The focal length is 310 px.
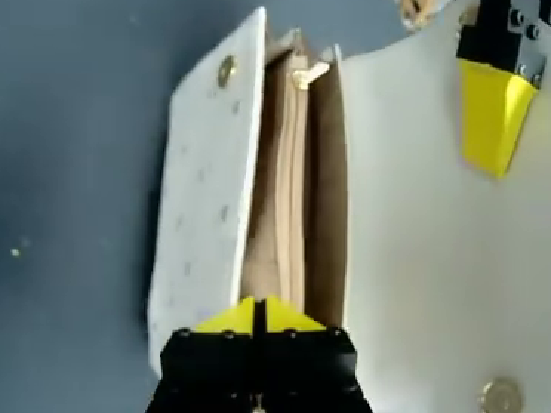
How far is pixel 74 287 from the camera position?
17.1 cm

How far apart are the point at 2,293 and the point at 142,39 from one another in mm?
211

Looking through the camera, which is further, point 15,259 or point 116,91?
point 116,91

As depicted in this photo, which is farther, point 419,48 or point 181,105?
point 181,105

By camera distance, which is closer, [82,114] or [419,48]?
[419,48]

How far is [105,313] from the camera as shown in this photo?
0.606 feet

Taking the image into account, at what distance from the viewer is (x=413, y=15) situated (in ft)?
8.411

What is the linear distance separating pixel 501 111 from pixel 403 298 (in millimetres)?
85

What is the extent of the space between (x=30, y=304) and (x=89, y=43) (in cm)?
18.5

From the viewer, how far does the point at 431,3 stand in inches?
98.43

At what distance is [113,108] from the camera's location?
0.191 meters

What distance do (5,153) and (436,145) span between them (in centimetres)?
23.4

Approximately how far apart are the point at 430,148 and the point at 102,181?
193mm

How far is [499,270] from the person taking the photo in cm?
9.1

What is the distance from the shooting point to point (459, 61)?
0.277ft

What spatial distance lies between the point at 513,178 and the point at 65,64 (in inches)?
10.06

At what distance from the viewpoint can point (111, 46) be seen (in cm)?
18.6

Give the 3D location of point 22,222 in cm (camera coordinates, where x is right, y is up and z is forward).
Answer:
(-15.5, -1.4, 14.9)

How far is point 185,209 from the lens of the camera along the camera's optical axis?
6.35 inches

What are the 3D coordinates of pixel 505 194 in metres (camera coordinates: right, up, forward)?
(0.083, 0.002, 0.091)

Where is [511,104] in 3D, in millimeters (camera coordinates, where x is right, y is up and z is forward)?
(76, 30, 75)

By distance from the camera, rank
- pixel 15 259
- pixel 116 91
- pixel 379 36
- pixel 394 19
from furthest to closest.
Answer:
pixel 394 19
pixel 379 36
pixel 116 91
pixel 15 259

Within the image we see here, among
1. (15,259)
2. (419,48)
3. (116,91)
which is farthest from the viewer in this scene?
(116,91)
